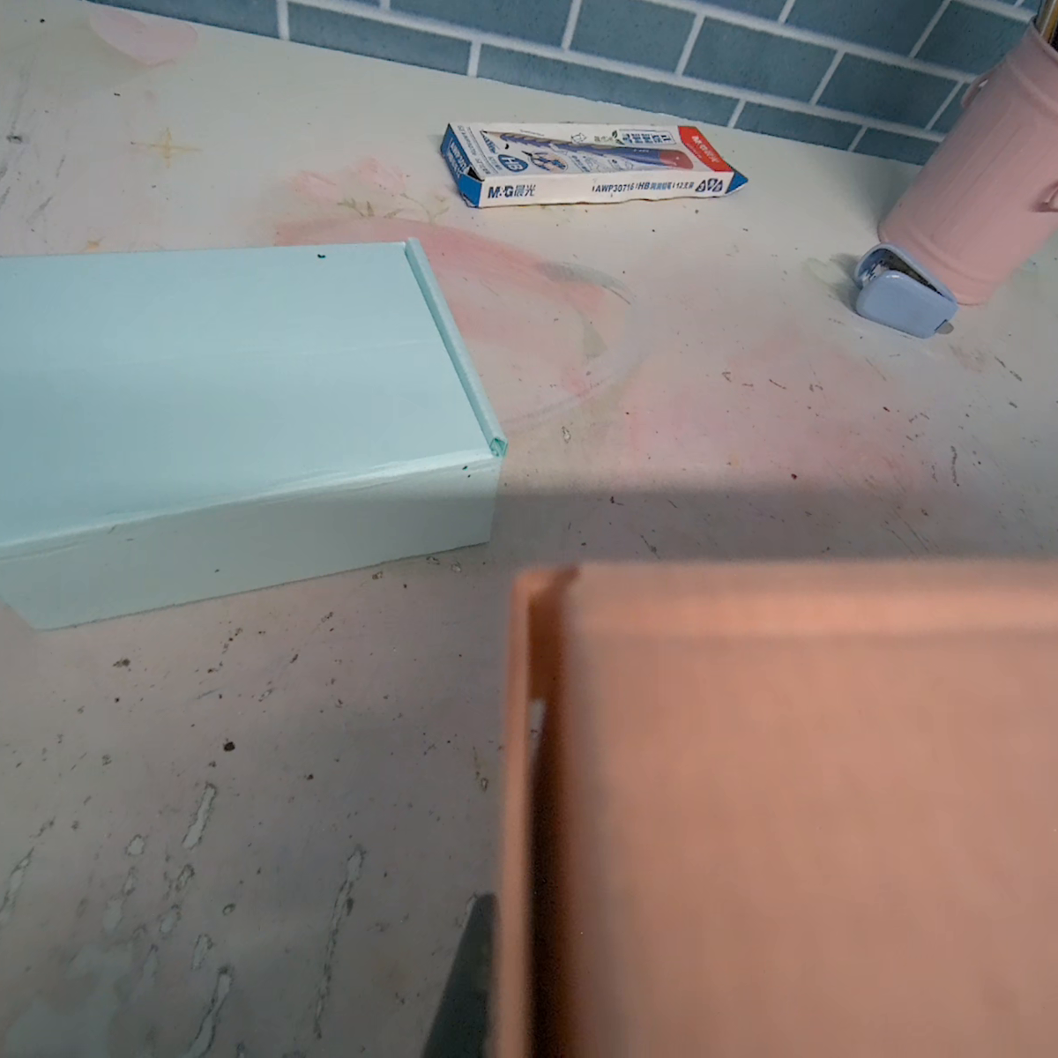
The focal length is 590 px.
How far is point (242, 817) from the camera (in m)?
0.17
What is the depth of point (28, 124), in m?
0.28
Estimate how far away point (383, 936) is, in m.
0.17
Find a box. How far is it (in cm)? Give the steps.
Pixel: (214, 420)
Edges: (215, 250), (226, 592)
Size in the image = sqrt((226 - 215)**2 + (592 - 250)**2) = 342 px
Real size ~ 11.4 cm
Depth = focal length * real size / size in the image = 590 * 11.4 / 342 = 19.7 cm
